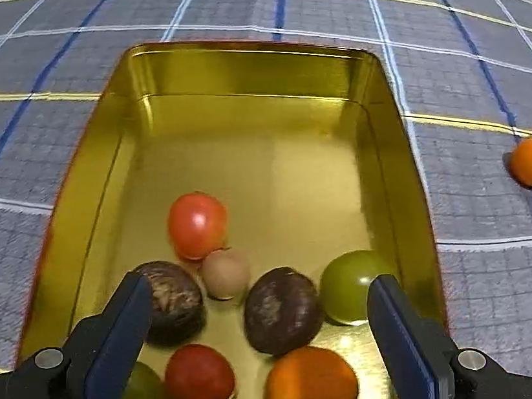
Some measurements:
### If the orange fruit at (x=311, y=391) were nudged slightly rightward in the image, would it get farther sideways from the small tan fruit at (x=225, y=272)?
yes

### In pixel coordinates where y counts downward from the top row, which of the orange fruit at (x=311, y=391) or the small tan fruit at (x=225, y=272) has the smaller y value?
the small tan fruit

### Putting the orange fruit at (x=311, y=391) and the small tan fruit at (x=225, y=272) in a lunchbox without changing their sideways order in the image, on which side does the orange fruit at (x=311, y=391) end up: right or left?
right

